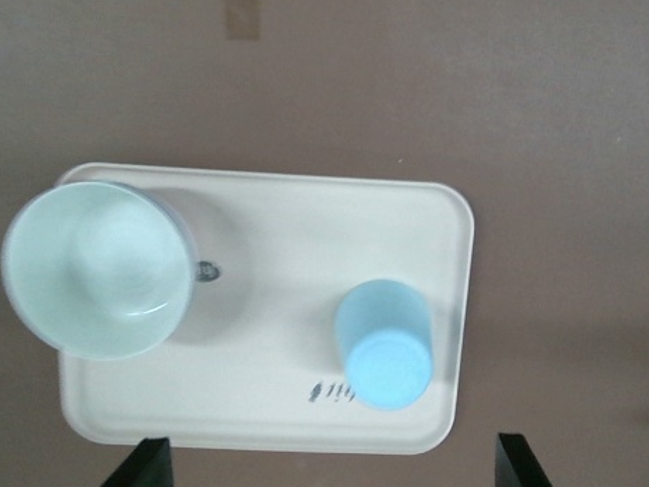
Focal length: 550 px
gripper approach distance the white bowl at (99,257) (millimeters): 223
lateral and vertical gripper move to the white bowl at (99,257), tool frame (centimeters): left 18.2, up 3.0
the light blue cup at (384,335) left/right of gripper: right
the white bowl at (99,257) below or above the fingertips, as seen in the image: above
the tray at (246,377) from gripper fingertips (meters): 0.284
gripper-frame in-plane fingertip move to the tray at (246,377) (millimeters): left 89, down 70
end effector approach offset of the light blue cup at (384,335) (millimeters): 177
